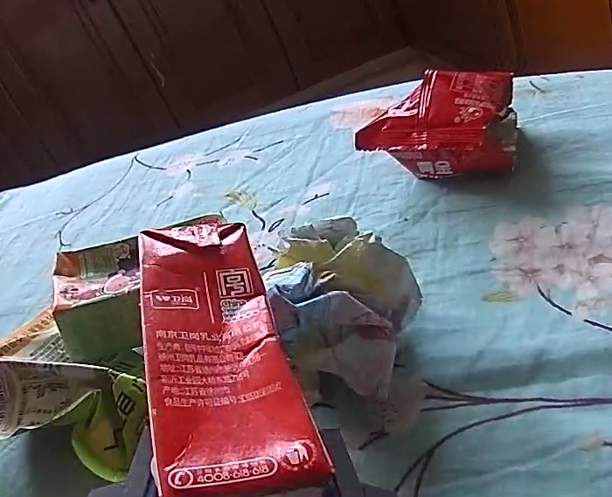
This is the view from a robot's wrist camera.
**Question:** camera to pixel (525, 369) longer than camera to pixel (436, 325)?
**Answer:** No.

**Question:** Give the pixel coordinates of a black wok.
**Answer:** I can't tell, because I don't see any black wok.

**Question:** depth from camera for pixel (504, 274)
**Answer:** Around 20.9 cm.

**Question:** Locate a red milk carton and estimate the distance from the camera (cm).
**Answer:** (216, 369), 9.9 cm

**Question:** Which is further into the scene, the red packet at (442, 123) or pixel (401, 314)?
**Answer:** The red packet at (442, 123).

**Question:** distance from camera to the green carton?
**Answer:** Around 20.5 cm.

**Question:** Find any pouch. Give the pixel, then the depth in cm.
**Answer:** (41, 395), 19.7 cm

